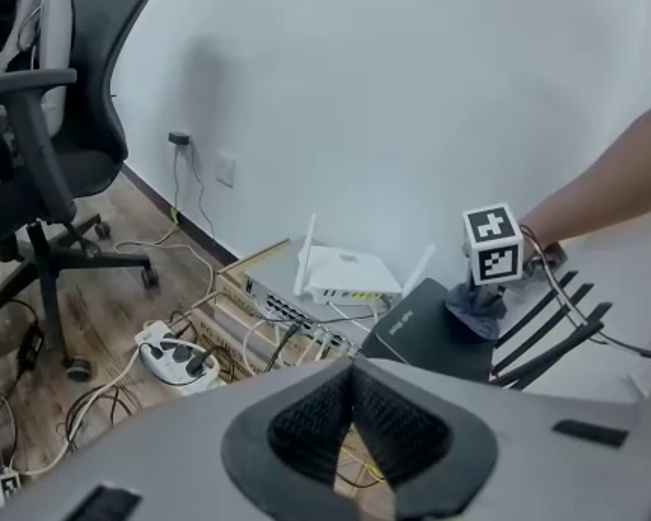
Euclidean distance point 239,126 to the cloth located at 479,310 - 30.6 inches
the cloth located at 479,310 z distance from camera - 13.5 inches
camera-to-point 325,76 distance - 17.3 inches
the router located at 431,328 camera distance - 12.8 inches
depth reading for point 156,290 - 29.0 inches
